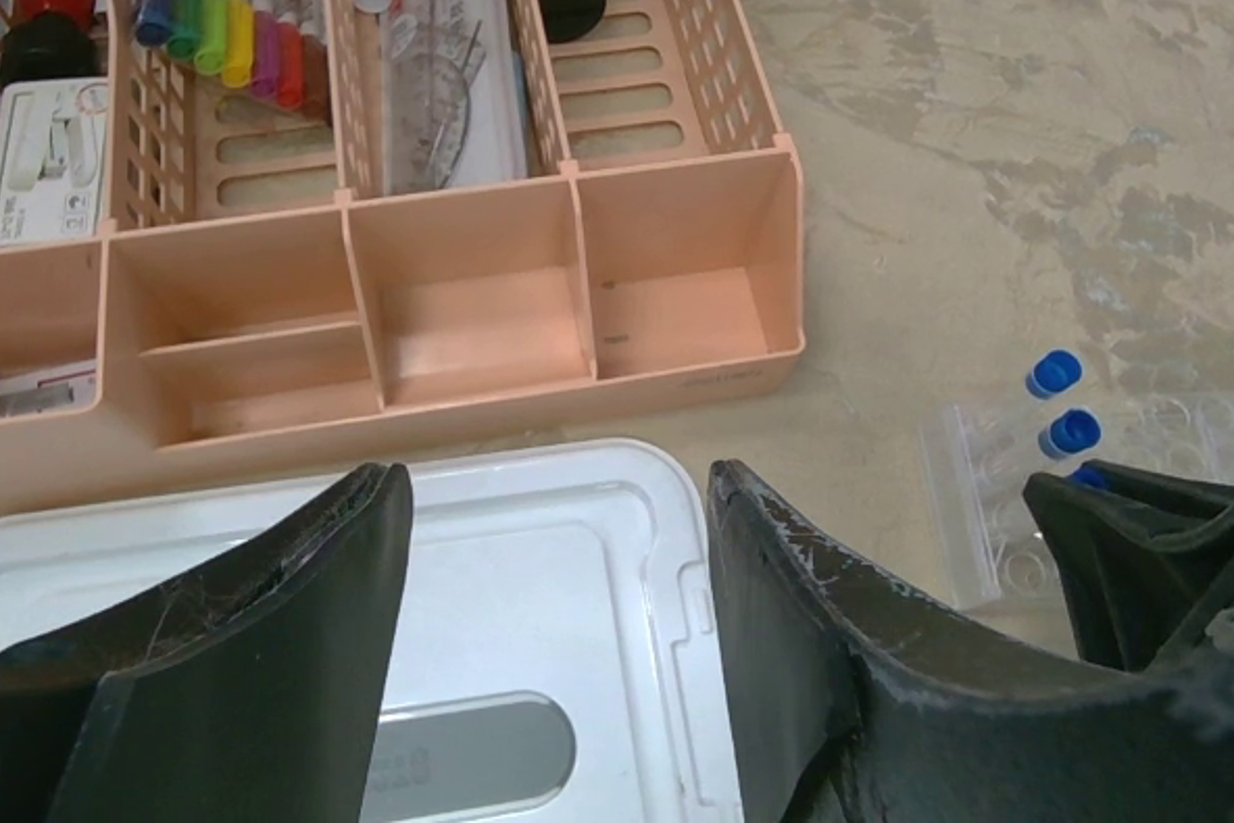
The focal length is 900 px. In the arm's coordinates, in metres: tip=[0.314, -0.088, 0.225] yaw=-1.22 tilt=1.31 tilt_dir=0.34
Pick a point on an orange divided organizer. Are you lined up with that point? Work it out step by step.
Orange divided organizer: pixel (415, 307)
Going straight down, the gripper lands at: (550, 650)
Offset right in the image: about -0.058 m
Offset up in the image: about 0.129 m
Image right, in the arm's axes = (cos(yaw), sin(yaw)) = (cos(-1.22), sin(-1.22)) = (0.344, -0.939)
Image up, in the arm's axes = (-sin(yaw), cos(yaw)) = (0.939, 0.344)
Move = offset right * image right + offset up * image up = -0.058 * (0.344, -0.939) + 0.129 * (0.939, 0.344) = (0.101, 0.099) m
New position = tip + move = (0.314, -0.088) + (0.101, 0.099) = (0.415, 0.011) m
Length of the move = sqrt(0.101^2 + 0.099^2) = 0.141 m
Lined up (within 0.02 m)? 0.141 >= 0.02, so no
